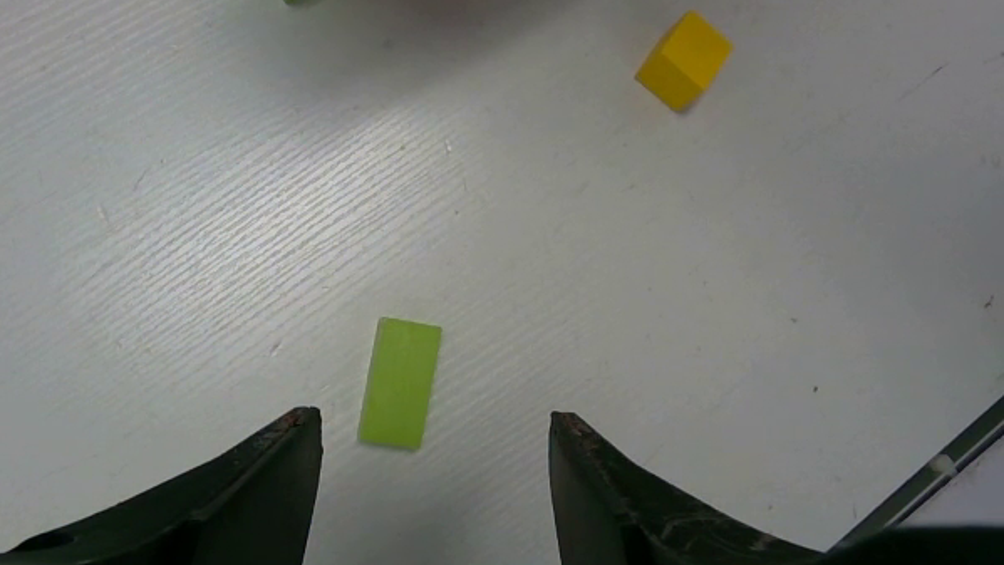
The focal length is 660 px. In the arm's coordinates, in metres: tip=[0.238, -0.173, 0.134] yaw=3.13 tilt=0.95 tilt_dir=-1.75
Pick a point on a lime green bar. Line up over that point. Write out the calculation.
Lime green bar: pixel (399, 381)
Going straight down, the gripper lands at: (379, 407)
Error right in the image: about 0.008 m
Error up in the image: about 0.010 m
Image right, in the arm's axes = (cos(yaw), sin(yaw)) = (cos(3.13), sin(3.13)) = (-1.000, 0.012)
Image up, in the arm's axes = (-sin(yaw), cos(yaw)) = (-0.012, -1.000)
Move = error right * image right + error up * image up = 0.008 * (-1.000, 0.012) + 0.010 * (-0.012, -1.000) = (-0.008, -0.010) m
Goal = tip + move = (0.238, -0.173) + (-0.008, -0.010) = (0.230, -0.183) m
Length of the move = sqrt((-0.008)^2 + (-0.010)^2) = 0.013 m
Lined up before moving (within 0.02 m)? 0.013 < 0.02, so yes
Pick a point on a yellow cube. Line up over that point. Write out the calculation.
Yellow cube: pixel (684, 59)
Going straight down, the gripper lands at: (379, 407)
Error right in the image: about 0.124 m
Error up in the image: about 0.144 m
Image right, in the arm's axes = (cos(yaw), sin(yaw)) = (cos(3.13), sin(3.13)) = (-1.000, 0.012)
Image up, in the arm's axes = (-sin(yaw), cos(yaw)) = (-0.012, -1.000)
Move = error right * image right + error up * image up = 0.124 * (-1.000, 0.012) + 0.144 * (-0.012, -1.000) = (-0.126, -0.143) m
Goal = tip + move = (0.238, -0.173) + (-0.126, -0.143) = (0.112, -0.316) m
Length of the move = sqrt((-0.126)^2 + (-0.143)^2) = 0.191 m
Lined up before moving (within 0.02 m)? 0.191 >= 0.02, so no
